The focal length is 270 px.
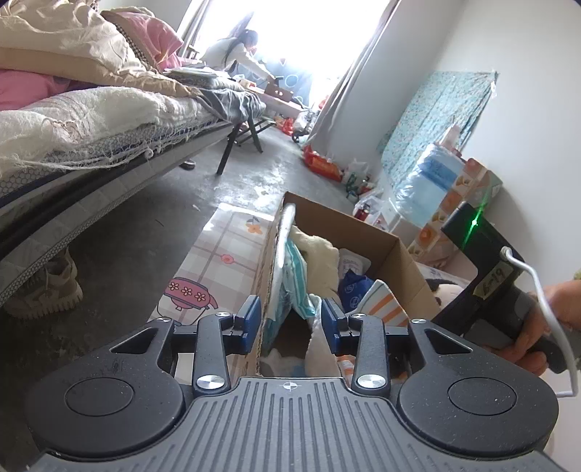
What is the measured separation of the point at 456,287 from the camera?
375 mm

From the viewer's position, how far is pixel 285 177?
2.05 meters

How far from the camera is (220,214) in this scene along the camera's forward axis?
1.573ft

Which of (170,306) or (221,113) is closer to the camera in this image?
(170,306)

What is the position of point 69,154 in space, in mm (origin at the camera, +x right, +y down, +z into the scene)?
(-294, -112, 255)

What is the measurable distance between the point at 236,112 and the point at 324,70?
298.0 cm

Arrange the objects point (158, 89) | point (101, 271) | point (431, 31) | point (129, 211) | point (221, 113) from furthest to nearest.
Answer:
point (431, 31)
point (129, 211)
point (221, 113)
point (101, 271)
point (158, 89)

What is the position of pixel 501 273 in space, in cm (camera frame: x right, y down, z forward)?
(16.5, 2.7, 17.0)

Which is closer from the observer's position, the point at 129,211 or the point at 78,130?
the point at 78,130

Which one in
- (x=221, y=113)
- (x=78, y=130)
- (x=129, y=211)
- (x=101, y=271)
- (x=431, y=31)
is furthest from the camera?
(x=431, y=31)

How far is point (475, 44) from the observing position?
1.36 m

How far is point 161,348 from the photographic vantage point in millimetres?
73

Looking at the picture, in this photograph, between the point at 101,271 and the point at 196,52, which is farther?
the point at 196,52

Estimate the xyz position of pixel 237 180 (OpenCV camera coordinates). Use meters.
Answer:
(-0.339, -0.355, 1.605)

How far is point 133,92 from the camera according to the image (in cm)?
37.5

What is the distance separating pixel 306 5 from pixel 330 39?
24.48 inches

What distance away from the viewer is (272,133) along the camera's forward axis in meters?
3.08

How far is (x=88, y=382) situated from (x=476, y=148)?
1.63 meters

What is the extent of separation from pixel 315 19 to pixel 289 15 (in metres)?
0.36

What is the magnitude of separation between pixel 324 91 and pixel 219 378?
154.46 inches

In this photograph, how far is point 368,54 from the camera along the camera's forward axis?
86.54 inches

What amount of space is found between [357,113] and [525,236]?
6.977ft

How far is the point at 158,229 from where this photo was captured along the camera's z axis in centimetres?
95.3
